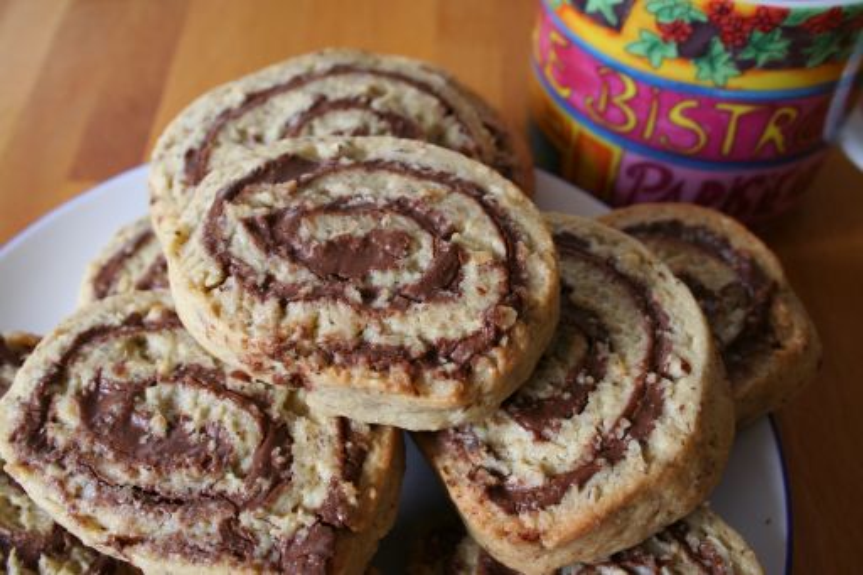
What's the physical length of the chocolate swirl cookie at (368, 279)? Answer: 6.8 centimeters
